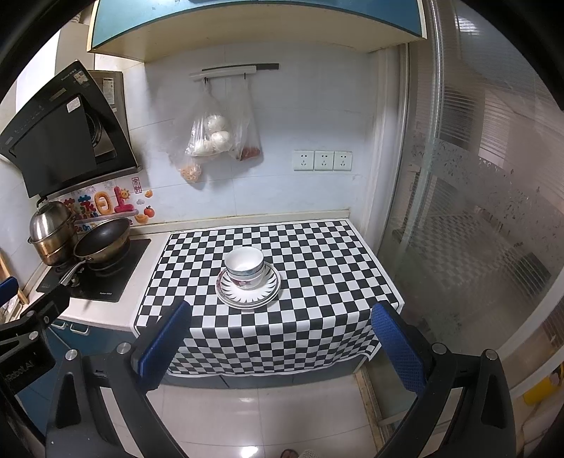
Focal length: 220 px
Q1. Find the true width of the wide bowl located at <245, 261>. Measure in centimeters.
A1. 11.7

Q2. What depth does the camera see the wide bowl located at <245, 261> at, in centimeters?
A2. 66.8

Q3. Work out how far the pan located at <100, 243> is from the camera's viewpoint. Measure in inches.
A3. 32.0

